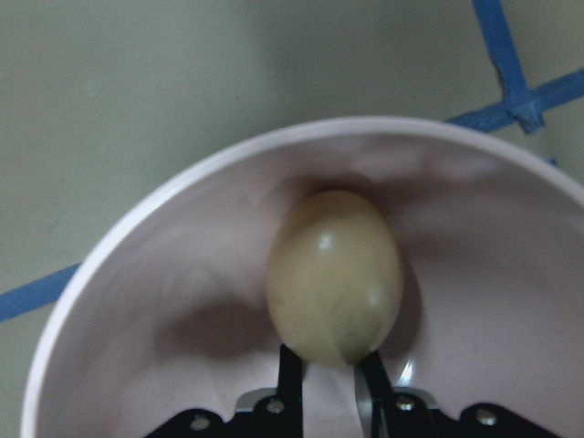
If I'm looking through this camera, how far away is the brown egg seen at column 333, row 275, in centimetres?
roughly 14.0cm
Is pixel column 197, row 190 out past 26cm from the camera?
no
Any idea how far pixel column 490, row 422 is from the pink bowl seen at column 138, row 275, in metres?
roughly 0.120m
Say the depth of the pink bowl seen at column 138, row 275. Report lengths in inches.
roughly 6.1in
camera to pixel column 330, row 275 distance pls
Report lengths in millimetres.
roughly 140mm
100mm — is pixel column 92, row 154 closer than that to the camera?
no
